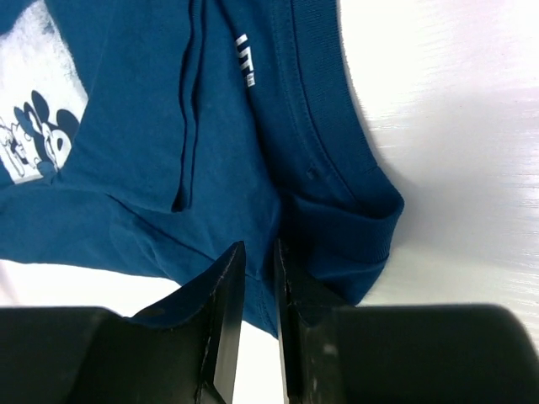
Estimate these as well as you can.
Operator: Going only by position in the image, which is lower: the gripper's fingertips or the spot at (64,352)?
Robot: The spot at (64,352) is lower in the image.
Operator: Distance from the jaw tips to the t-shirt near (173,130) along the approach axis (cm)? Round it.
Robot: Approximately 6 cm.
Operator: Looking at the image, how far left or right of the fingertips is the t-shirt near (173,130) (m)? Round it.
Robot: Roughly 0.05 m to the left.
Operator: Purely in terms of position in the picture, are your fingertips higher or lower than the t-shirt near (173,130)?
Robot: In the picture, the fingertips appear lower than the t-shirt near (173,130).
